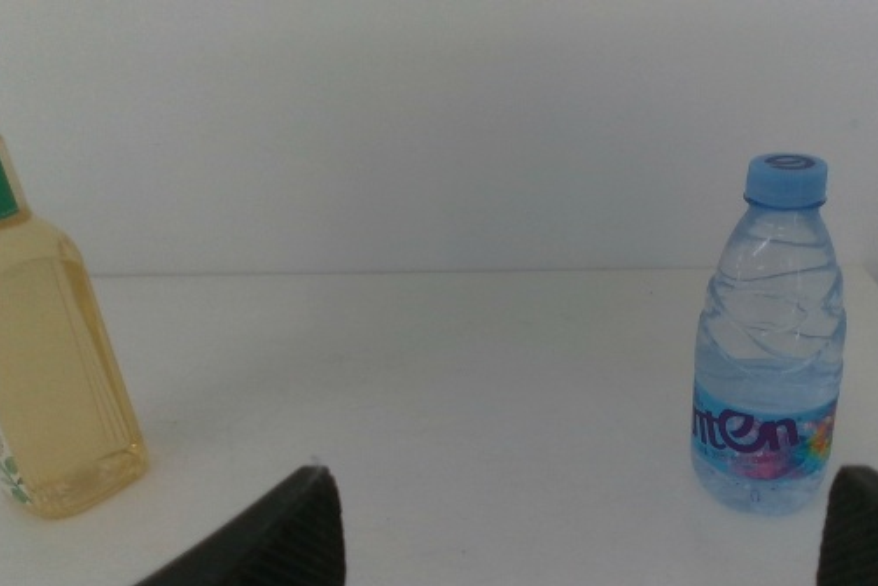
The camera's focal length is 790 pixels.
Input: Please report the distance between the fingertips and the yellow tea bottle near (x=44, y=350). Give it in inches.
Output: 13.3 inches.
